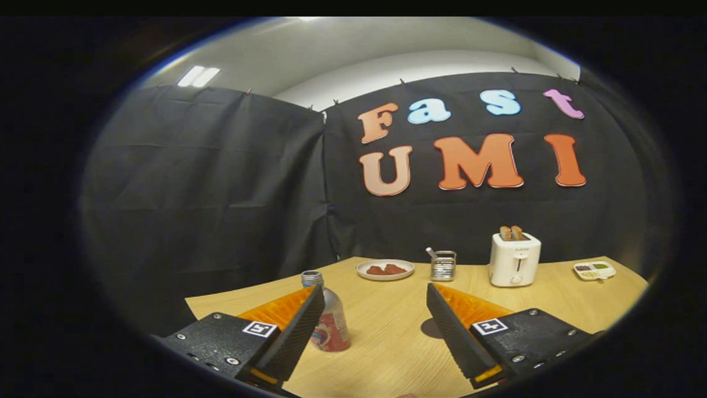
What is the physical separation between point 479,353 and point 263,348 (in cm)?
8.3

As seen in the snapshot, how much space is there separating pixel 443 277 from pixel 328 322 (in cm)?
43.3

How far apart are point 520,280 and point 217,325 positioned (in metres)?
0.583

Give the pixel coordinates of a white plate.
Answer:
[385, 270]

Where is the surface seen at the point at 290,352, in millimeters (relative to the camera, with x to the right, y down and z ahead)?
(-31, 77, 63)

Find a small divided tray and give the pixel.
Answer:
(594, 270)

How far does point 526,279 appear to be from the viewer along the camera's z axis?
33.7cm

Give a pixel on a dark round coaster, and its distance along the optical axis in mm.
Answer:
[429, 328], 283 mm

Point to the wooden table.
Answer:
(388, 358)

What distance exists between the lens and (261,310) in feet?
0.290

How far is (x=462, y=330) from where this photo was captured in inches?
2.45

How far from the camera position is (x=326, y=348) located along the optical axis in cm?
23.1

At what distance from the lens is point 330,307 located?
23.7 cm

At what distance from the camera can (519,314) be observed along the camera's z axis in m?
0.055

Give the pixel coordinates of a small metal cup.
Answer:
[443,265]

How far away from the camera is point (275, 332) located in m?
0.065

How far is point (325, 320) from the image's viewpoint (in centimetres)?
22.9

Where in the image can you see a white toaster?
[514, 259]

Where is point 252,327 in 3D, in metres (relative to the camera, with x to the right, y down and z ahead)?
(-0.046, 0.062, 0.063)
